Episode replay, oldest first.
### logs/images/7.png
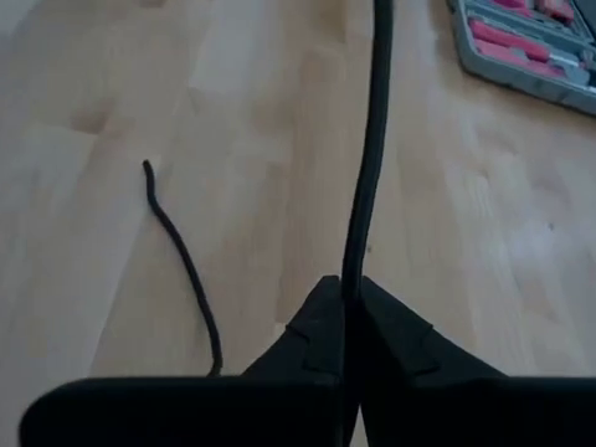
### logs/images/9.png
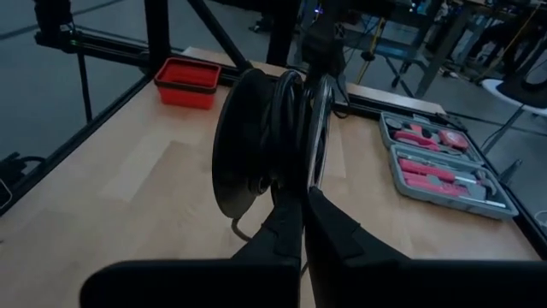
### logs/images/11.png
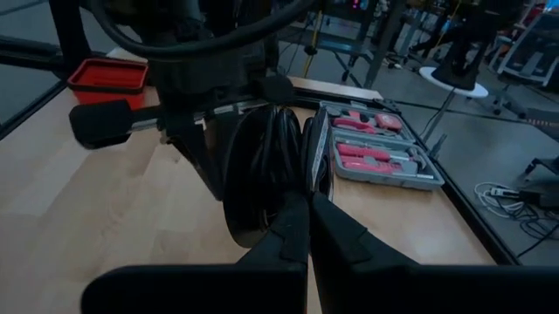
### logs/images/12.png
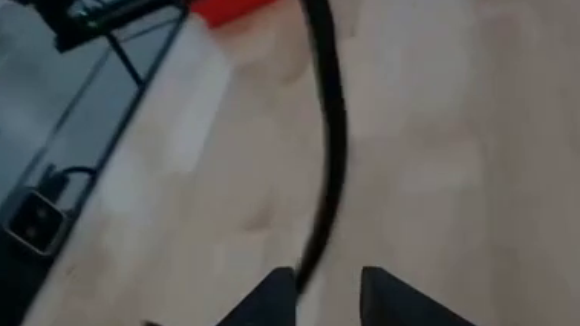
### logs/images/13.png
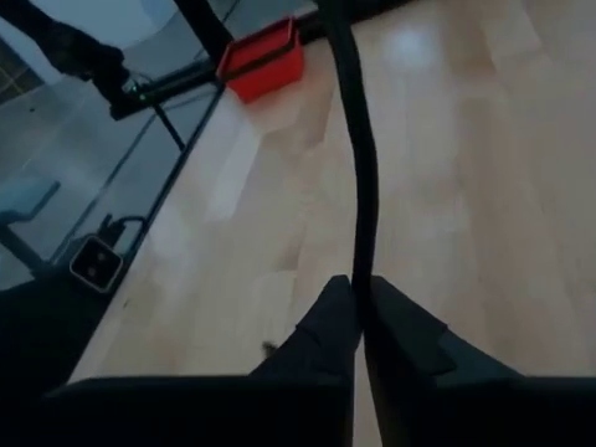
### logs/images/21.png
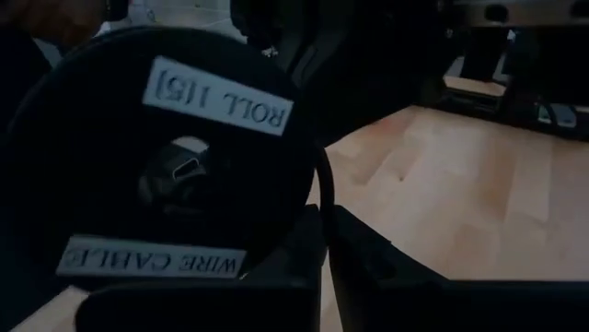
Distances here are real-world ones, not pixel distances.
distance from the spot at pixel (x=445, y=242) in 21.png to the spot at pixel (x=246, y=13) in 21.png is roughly 645 millimetres
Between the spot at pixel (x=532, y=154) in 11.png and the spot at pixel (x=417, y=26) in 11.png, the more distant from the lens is the spot at pixel (x=417, y=26) in 11.png.
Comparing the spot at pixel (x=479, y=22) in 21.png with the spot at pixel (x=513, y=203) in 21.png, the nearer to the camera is the spot at pixel (x=479, y=22) in 21.png.
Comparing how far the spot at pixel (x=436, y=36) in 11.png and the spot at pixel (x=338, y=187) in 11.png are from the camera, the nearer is the spot at pixel (x=338, y=187) in 11.png.
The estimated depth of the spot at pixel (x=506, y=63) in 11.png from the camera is 3292 millimetres.
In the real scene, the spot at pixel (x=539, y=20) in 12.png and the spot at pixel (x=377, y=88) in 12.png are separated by 112 millimetres, point to point.
